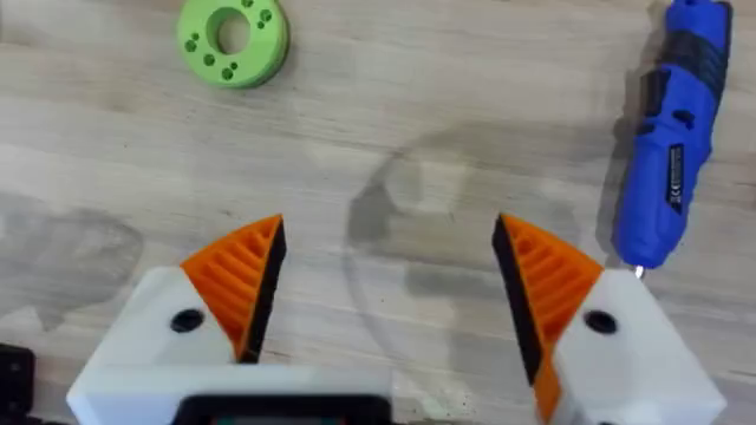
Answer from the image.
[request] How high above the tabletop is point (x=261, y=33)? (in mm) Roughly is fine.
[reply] About 21 mm
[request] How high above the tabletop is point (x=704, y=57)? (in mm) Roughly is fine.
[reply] About 37 mm
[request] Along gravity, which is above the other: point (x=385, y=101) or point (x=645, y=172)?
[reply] Point (x=645, y=172)
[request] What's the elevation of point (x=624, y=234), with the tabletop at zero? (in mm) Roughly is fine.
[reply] About 29 mm
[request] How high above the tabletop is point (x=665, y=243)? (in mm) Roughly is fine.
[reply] About 42 mm
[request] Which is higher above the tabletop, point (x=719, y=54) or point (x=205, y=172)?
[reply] Point (x=719, y=54)
